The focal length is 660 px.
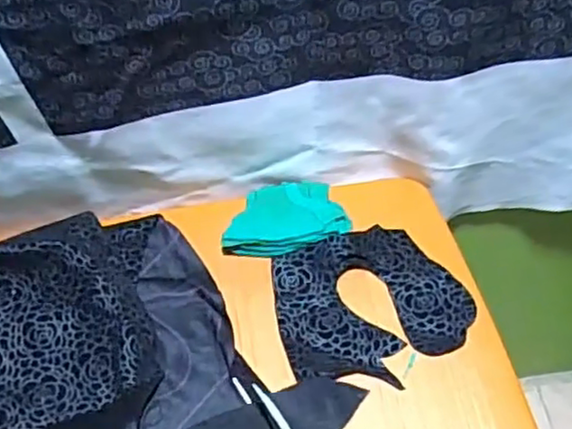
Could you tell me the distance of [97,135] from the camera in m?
0.56

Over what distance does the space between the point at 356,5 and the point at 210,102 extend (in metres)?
0.14

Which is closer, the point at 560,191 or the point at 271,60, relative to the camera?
the point at 271,60

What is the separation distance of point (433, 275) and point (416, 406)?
12.3cm

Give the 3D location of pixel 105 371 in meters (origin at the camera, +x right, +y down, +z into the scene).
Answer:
(-0.153, 0.133, 0.555)

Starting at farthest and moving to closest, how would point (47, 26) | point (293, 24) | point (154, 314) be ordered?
point (154, 314)
point (293, 24)
point (47, 26)

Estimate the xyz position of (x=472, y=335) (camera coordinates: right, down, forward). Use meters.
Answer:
(0.160, 0.104, 0.567)

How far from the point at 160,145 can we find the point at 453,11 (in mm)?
268

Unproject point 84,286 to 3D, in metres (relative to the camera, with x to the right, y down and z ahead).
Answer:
(-0.177, 0.063, 0.578)

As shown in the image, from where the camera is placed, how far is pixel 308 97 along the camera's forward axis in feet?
1.88

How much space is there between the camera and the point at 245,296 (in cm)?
59.7

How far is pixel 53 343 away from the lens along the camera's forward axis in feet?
1.86

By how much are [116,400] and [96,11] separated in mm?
307

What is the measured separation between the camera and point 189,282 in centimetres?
60.3

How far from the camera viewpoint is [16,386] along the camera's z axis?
0.55 metres

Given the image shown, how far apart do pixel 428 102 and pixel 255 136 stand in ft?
0.50

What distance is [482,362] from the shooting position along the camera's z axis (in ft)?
1.82

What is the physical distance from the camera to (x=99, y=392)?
0.55 m

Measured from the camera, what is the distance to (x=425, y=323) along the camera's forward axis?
57.7 cm

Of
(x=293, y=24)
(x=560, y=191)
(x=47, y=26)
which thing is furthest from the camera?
(x=560, y=191)

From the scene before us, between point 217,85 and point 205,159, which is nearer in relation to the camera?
point 217,85

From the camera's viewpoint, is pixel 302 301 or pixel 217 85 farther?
pixel 302 301

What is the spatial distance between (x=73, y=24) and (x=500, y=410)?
0.44 m
